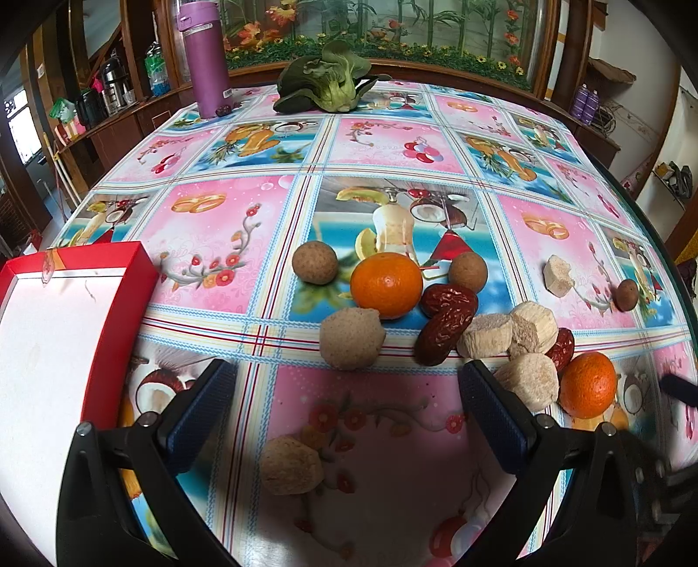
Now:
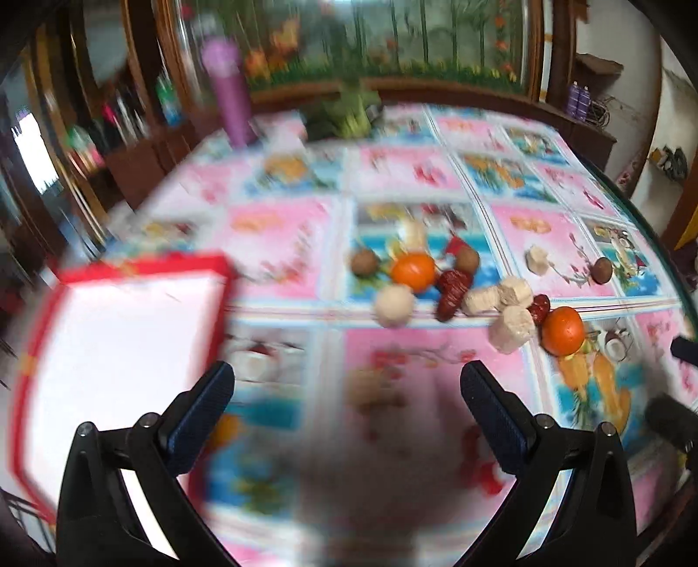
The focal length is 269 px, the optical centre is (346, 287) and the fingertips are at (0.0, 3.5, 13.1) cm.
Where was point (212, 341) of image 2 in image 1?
[113, 362]
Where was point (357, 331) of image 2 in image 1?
[296, 369]
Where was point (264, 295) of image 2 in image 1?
[186, 303]
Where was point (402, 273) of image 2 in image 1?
[370, 286]
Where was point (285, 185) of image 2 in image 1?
[242, 157]
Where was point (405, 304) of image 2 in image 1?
[367, 337]
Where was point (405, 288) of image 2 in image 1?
[372, 314]
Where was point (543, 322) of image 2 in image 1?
[565, 371]
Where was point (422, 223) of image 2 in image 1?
[408, 213]
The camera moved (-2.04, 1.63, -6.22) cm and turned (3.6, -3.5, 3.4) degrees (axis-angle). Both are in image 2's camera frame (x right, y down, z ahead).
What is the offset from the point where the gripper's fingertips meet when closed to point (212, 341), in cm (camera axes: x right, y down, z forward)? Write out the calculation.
In image 1: (113, 362)
Lens distortion: too large to triangulate
Depth by eye ~ 15.6 cm
Right of the camera ~ -8.7 cm
Down from the camera ~ 3.5 cm
From the fingertips = (right, down, depth) - fingertips = (-8.7, 3.5, 15.6) - (0.0, 3.5, 13.1) = (-8.7, 0.0, 2.5) cm
Is that point where the fingertips would close? no
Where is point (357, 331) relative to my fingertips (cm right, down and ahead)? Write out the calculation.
In image 1: (296, 369)
Lens distortion: small
With the camera's turn undone = (296, 369) rotated by (-3.6, 3.5, -3.4) degrees = (317, 389)
Disparity in y = 389 - 331 = 58 px
Pixels from centre = 389 - 287 = 102 px
Depth = (focal length * move down - pixels from centre * move ahead) / disparity = (269 * 1.63 - 102 * (-6.22)) / 58 = (438.47 - (-634.44)) / 58 = 1072.91 / 58 = 18.5 cm
Right of the camera = (x - centre x) * depth / focal length = (357 - 346) * 18.5 / 269 = 0.8 cm
Down from the camera = (y - centre y) * depth / focal length = (331 - 287) * 18.5 / 269 = 3.0 cm
From the fingertips = (right, down, depth) - fingertips = (0.8, 3.0, 18.5) - (0.0, 3.5, 13.1) = (0.8, -0.5, 5.4) cm
Is that point where the fingertips would close? no
